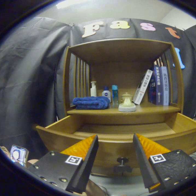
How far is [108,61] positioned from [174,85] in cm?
50.5

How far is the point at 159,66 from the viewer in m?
0.40

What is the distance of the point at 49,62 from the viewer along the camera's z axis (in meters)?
0.72

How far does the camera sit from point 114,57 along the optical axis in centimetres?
56.2

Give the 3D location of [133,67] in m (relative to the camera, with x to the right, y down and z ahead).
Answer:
(0.268, -0.284, 0.637)

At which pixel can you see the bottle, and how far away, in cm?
[94, 89], 64.8 cm

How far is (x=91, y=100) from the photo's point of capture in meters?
0.43

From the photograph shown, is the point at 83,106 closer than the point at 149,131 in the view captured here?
No

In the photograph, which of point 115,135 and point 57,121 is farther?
point 57,121

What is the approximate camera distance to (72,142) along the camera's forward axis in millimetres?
175

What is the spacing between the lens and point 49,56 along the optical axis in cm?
69.6

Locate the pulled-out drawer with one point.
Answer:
[119, 141]

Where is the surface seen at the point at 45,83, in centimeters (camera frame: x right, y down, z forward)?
(-50.3, -15.9, 71.7)

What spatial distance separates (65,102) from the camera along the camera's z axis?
1.331 ft

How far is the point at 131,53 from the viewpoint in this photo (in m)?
0.48

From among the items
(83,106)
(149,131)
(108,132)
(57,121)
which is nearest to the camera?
(149,131)

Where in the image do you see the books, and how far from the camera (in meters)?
(157, 85), 0.413 meters

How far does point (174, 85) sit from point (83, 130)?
567 mm

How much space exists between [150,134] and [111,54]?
22.53 inches

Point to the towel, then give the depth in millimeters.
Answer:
(90,103), 423 millimeters

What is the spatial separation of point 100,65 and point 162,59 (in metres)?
0.48
